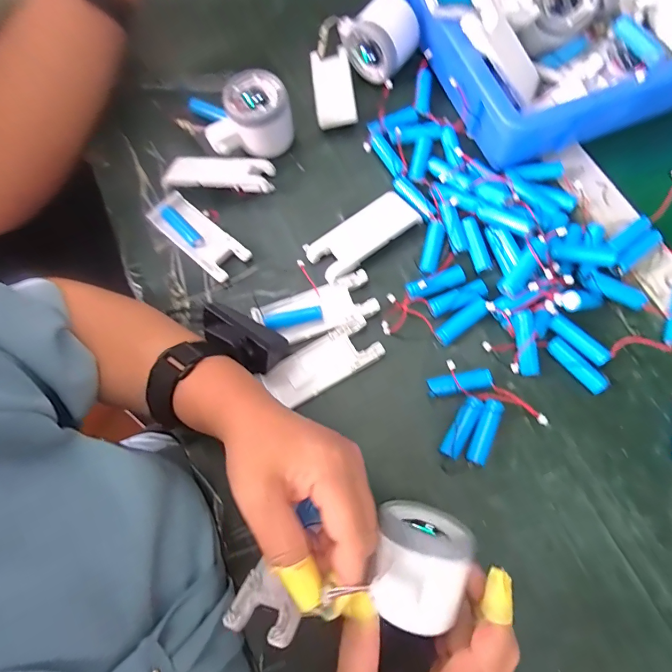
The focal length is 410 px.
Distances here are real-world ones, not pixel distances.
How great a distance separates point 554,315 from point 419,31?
1.042 feet

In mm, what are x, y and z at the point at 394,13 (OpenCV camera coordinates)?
(57, -314, 397)

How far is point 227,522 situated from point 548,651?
0.242 meters

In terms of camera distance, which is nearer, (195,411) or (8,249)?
(195,411)

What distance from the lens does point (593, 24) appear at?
38.8 cm

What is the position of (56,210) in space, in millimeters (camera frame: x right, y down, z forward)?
(-308, -138, 449)

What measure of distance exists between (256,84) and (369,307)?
0.236m

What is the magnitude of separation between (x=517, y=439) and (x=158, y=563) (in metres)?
0.268

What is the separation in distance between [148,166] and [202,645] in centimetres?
42.1

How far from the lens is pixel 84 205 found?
1.476 feet

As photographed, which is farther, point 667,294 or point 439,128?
point 439,128

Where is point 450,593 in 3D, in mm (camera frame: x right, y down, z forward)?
(65, 147, 233)

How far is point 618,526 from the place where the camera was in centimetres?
29.8

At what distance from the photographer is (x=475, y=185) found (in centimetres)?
36.4

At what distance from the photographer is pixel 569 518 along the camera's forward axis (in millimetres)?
299

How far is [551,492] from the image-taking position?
305mm

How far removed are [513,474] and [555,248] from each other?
0.187 meters

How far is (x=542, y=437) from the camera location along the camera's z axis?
0.320m

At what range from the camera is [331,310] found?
0.360 meters

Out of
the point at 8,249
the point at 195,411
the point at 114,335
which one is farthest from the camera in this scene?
the point at 8,249

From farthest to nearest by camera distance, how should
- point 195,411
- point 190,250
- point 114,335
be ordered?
point 190,250
point 114,335
point 195,411

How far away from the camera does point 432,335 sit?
349mm
